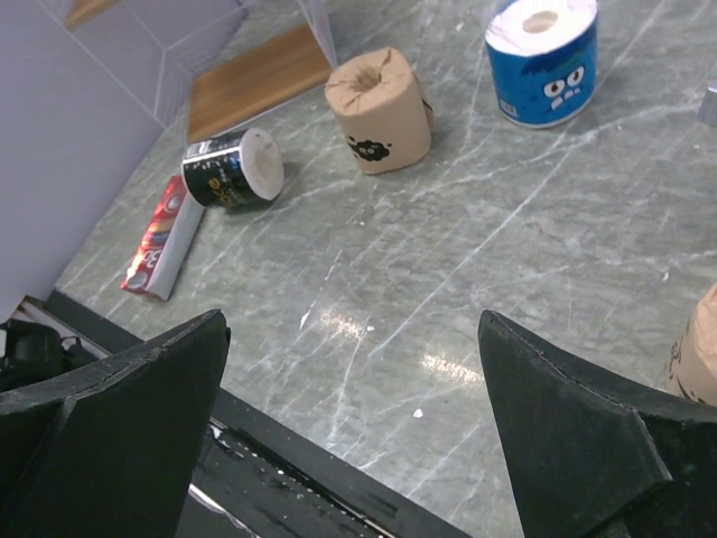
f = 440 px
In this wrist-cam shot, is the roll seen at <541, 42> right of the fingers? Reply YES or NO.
YES
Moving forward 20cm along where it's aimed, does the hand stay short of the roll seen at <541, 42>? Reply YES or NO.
YES
